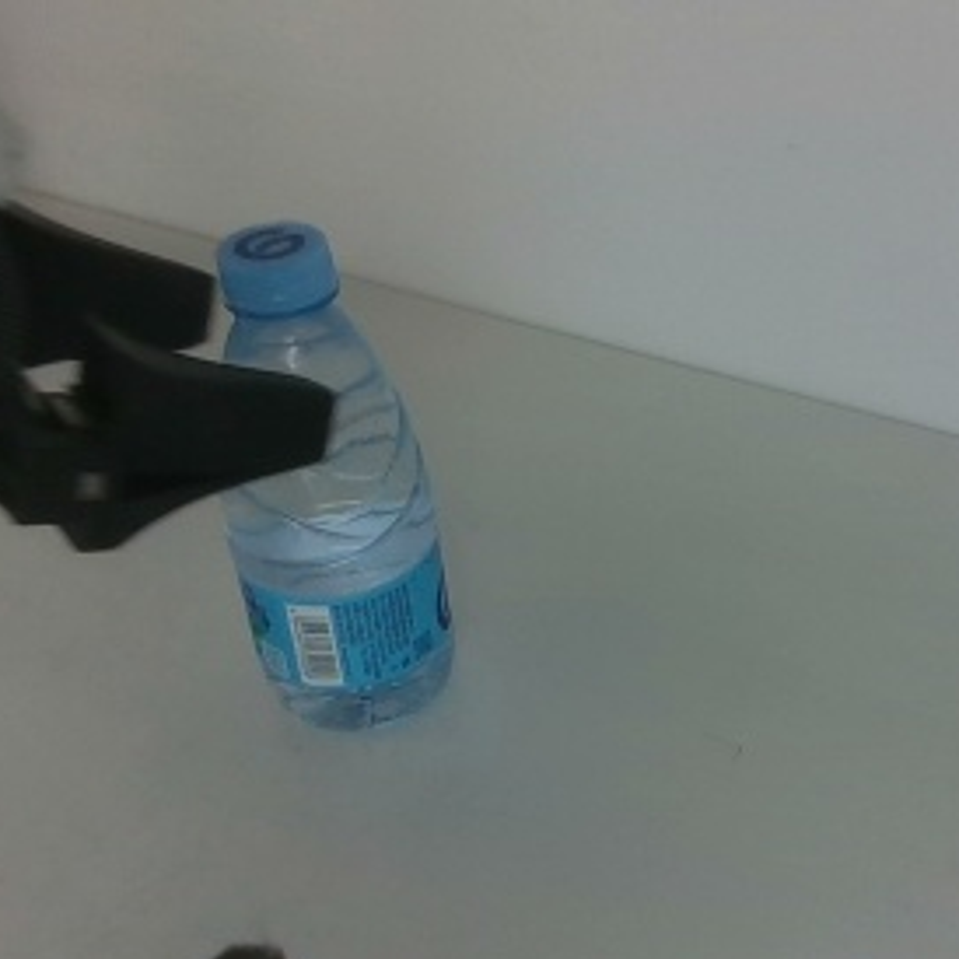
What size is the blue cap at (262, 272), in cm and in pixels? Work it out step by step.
Physical size ≈ 3.1 cm
Endpoints: (223, 282), (332, 255)
Size in the image = √((332 − 223)² + (282 − 255)²) = 112 px
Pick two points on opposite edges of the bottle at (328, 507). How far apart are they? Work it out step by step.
Physical size ≈ 16.7 cm
Endpoints: (277, 226), (368, 726)
Size in the image = √((368 − 277)² + (726 − 226)²) = 508 px
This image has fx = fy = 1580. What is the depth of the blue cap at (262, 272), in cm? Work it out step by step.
Depth = focal length × physical size ÷ size in the image = 1580 × 3.1 ÷ 112 = 43.7 cm
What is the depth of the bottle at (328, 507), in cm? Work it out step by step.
Depth = focal length × physical size ÷ size in the image = 1580 × 16.7 ÷ 508 = 51.9 cm
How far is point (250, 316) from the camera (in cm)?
44.6
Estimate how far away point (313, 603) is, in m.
0.49
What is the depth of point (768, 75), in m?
0.61
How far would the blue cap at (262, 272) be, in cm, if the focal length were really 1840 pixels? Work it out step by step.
Depth = focal length × physical size ÷ size in the image = 1840 × 3.1 ÷ 112 = 50.9 cm
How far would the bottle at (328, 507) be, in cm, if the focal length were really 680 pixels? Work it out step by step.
Depth = focal length × physical size ÷ size in the image = 680 × 16.7 ÷ 508 = 22.4 cm
